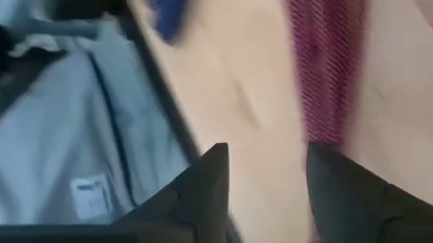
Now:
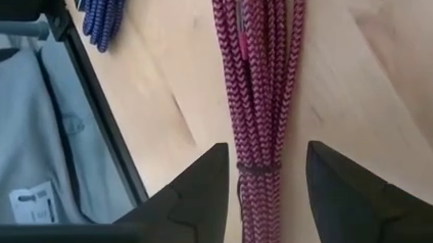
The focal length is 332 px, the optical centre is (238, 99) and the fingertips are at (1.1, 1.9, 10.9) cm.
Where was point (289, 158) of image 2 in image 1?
[354, 133]
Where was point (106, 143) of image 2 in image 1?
[170, 131]
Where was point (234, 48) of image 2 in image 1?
[304, 34]
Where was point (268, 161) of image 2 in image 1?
[334, 137]
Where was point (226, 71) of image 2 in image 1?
[297, 57]
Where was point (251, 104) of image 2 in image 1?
[319, 86]
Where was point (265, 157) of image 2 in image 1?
[331, 134]
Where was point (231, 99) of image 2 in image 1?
[300, 81]
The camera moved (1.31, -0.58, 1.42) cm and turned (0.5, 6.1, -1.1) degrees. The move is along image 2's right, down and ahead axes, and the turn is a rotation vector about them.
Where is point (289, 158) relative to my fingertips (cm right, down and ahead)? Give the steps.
In image 1: (354, 133)
Lens distortion: small
Without the rotation = (354, 133) rotated by (-0.5, -6.1, 1.1) degrees = (315, 137)
Shift in x = 315 - 289 = 26 px
Pixels from centre = 315 - 238 = 77 px
Depth = (focal length * move right - pixels from centre * move ahead) / shift = (332 * 1.31 - 77 * 1.42) / 26 = (434.92 - 109.34) / 26 = 325.58 / 26 = 12.5 cm
Right of the camera = (x - centre x) * depth / focal length = (289 - 238) * 12.5 / 332 = 1.9 cm
Down from the camera = (y - centre y) * depth / focal length = (158 - 99) * 12.5 / 332 = 2.2 cm
From the fingertips = (right, down, depth) - fingertips = (1.9, 2.2, 12.5) - (1.1, 1.9, 10.9) = (0.8, 0.3, 1.6) cm
Between the fingers? maybe
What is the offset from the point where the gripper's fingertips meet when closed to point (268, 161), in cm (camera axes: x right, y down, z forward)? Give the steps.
In image 1: (334, 137)
Lens distortion: small
Without the rotation = (334, 137) rotated by (-0.5, -6.1, 1.1) degrees = (296, 140)
Shift in x = 296 - 268 = 28 px
Pixels from centre = 296 - 238 = 58 px
Depth = (focal length * move right - pixels from centre * move ahead) / shift = (332 * 1.31 - 58 * 1.42) / 28 = (434.92 - 82.36) / 28 = 352.56 / 28 = 12.6 cm
Right of the camera = (x - centre x) * depth / focal length = (268 - 238) * 12.6 / 332 = 1.1 cm
Down from the camera = (y - centre y) * depth / focal length = (161 - 99) * 12.6 / 332 = 2.4 cm
From the fingertips = (right, down, depth) - fingertips = (1.1, 2.4, 12.6) - (1.1, 1.9, 10.9) = (0.0, 0.5, 1.7) cm
Between the fingers? maybe
